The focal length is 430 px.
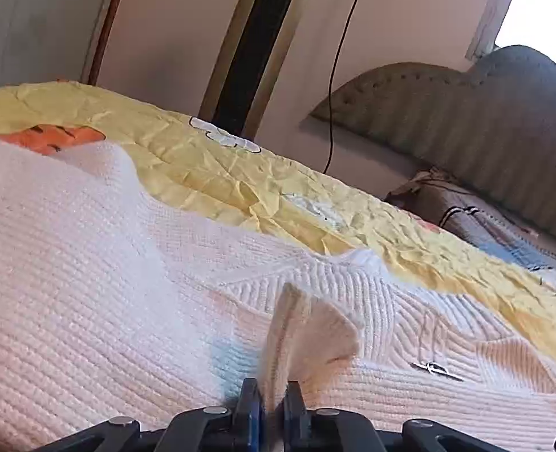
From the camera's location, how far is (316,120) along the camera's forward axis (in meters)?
1.25

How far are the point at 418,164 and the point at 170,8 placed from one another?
0.90m

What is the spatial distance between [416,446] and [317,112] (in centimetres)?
122.1

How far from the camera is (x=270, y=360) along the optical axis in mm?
132

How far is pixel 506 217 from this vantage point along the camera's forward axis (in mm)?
1189

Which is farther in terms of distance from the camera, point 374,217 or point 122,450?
point 374,217

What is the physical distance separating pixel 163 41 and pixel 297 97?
0.45 meters

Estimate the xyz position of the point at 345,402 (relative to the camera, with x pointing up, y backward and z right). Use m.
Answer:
(-0.073, -0.165, 0.028)

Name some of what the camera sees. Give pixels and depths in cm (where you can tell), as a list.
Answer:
- pale pink knitted sweater [47, 280]
- yellow bedspread [275, 177]: 46.7 cm

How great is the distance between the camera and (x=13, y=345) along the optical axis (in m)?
0.10

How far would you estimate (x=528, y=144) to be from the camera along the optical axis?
3.900 feet

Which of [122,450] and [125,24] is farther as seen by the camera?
[125,24]

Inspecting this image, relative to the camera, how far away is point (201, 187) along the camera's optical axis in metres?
0.35

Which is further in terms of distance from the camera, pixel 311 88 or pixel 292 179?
pixel 311 88

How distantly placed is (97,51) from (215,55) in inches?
15.02

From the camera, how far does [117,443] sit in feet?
0.25

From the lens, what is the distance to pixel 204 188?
0.35 meters

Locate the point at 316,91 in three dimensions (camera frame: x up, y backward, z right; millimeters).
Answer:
(401, -1224, 113)
